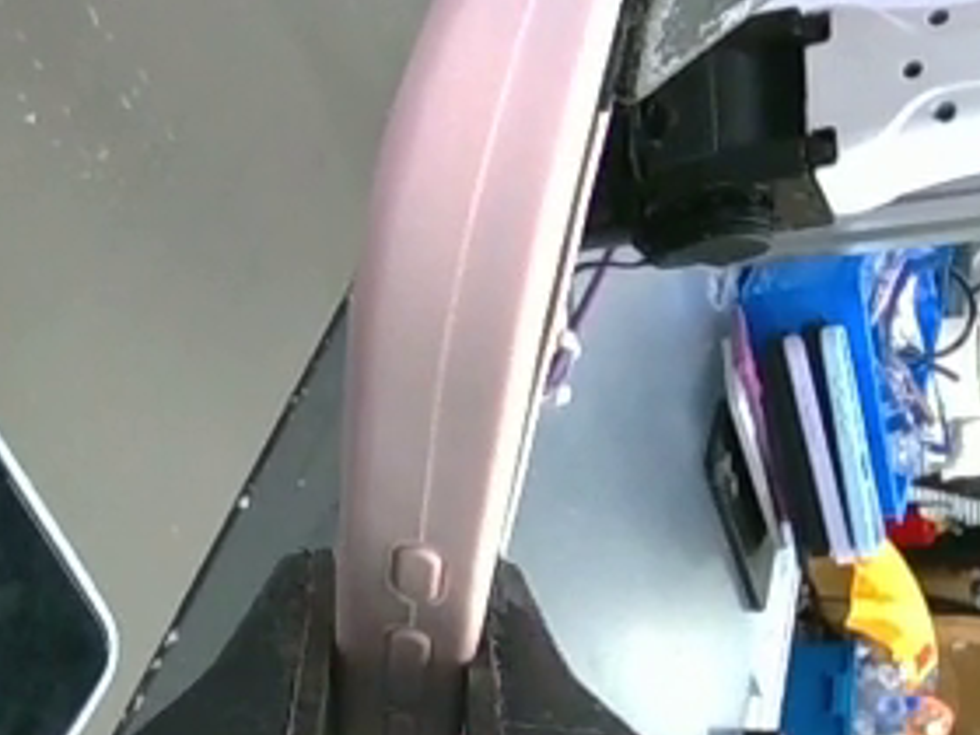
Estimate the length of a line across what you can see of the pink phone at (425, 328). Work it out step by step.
Actual size: about 1.2 cm
Endpoints: (352, 312), (547, 356)
Size in the image = sqrt((547 - 352)^2 + (356 - 312)^2) = 200 px
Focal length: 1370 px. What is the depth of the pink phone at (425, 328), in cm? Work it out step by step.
Distance from the camera = focal length * actual size / size in the image = 1370 * 1.2 / 200 = 8.2 cm
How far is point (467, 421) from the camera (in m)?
0.087
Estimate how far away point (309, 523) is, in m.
0.460
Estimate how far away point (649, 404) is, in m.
0.783
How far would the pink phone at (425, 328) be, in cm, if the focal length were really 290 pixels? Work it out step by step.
Distance from the camera = focal length * actual size / size in the image = 290 * 1.2 / 200 = 1.7 cm
